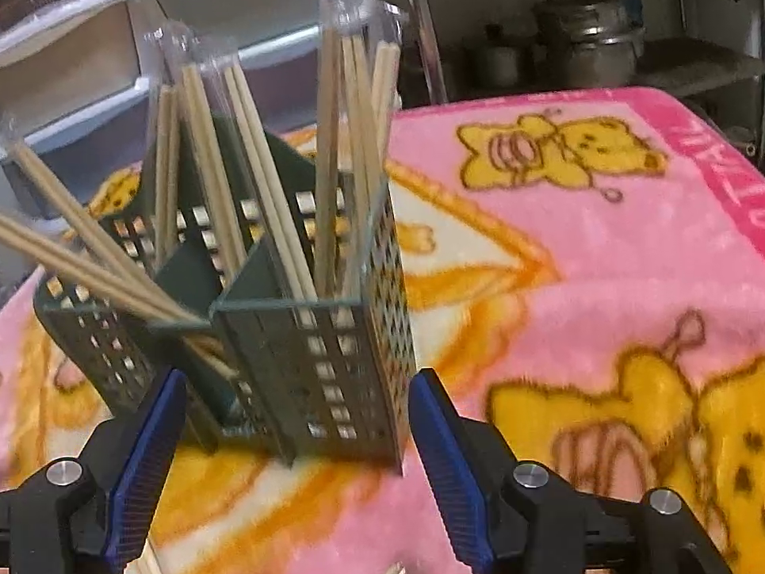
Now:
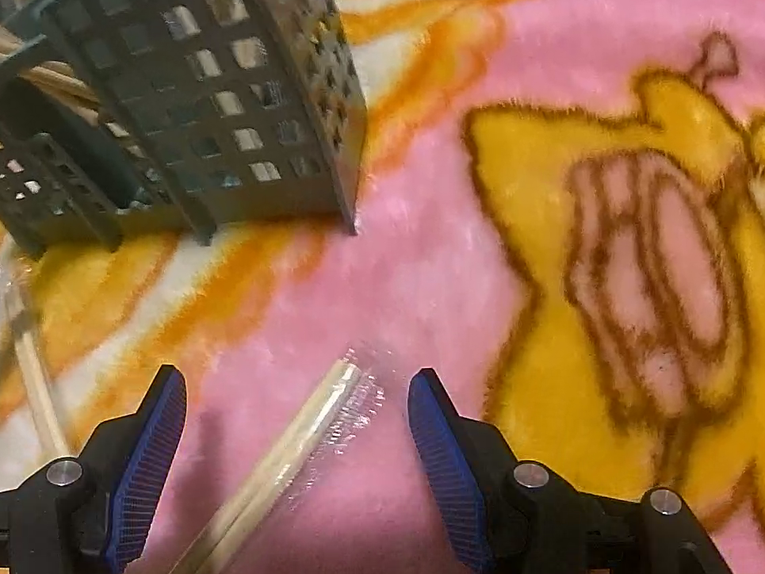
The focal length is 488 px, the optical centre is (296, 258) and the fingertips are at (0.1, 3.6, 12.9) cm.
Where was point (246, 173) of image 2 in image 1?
[332, 428]
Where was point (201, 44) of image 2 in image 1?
[318, 333]
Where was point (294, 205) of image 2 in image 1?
[362, 453]
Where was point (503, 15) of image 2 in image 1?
[528, 301]
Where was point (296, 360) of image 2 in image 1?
[356, 559]
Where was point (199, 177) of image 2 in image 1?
[297, 426]
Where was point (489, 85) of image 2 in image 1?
[510, 362]
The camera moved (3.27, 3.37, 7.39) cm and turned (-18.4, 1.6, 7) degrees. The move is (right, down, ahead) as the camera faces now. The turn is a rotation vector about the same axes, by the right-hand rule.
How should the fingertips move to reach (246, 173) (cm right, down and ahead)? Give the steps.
In image 1: (332, 428)
Lens distortion: too large to triangulate
Depth ≈ 15.8 cm
Right of the camera = (x - centre x) * depth / focal length = (246 - 296) * 15.8 / 488 = -1.6 cm
Down from the camera = (y - centre y) * depth / focal length = (173 - 258) * 15.8 / 488 = -2.8 cm
Offset = (right, down, depth) - fingertips = (-1.6, -2.8, 15.8) - (0.1, 3.6, 12.9) = (-1.7, -6.4, 2.9) cm
Is that point where the fingertips would close? no
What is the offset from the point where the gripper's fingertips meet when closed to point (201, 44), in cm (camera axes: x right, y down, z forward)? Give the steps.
In image 1: (318, 333)
Lens distortion: too large to triangulate
Depth ≈ 11.6 cm
Right of the camera ≈ -2.5 cm
Down from the camera ≈ -5.6 cm
Offset = (right, down, depth) - fingertips = (-2.5, -5.6, 11.6) - (0.1, 3.6, 12.9) = (-2.6, -9.2, -1.3) cm
Is that point where the fingertips would close? no
